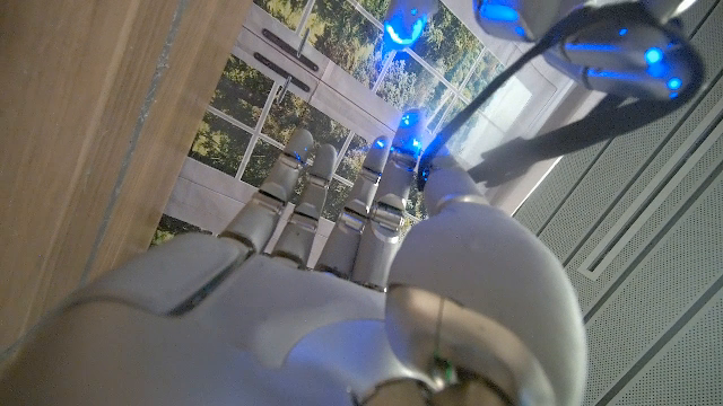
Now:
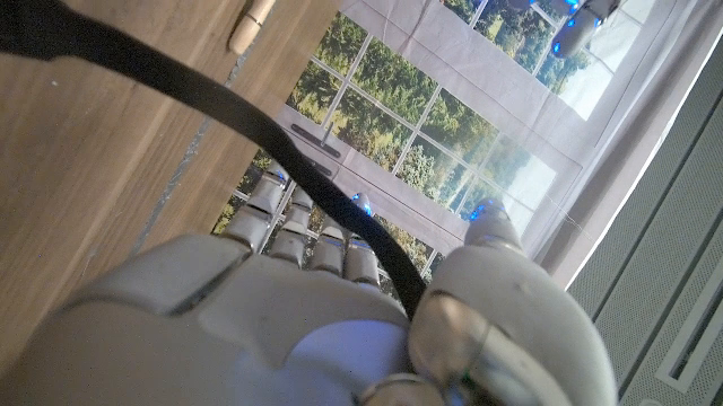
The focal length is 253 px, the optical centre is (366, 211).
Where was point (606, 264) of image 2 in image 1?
[561, 182]
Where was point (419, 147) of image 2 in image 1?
[401, 61]
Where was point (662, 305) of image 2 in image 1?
[597, 216]
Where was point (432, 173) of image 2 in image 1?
[412, 91]
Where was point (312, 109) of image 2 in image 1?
[284, 11]
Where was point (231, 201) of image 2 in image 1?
[205, 118]
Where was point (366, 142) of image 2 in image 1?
[345, 54]
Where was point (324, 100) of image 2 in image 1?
[298, 0]
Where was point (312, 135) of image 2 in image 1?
[286, 44]
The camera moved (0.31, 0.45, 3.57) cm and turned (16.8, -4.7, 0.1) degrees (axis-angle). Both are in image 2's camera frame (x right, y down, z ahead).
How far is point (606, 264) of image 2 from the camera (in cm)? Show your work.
Same point in image 1: (561, 182)
Lens distortion: small
Corrected for the turn = (561, 182) rotated by (-16.8, 4.7, -0.1) degrees = (599, 257)
Shift in x = 599 - 606 = -7 px, too small to triangulate
Estimated depth ≈ 119.1 cm
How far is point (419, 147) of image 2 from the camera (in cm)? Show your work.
Same point in image 1: (401, 61)
Lens distortion: small, but non-square pixels can throw off triangulation
Estimated depth ≈ 61.9 cm
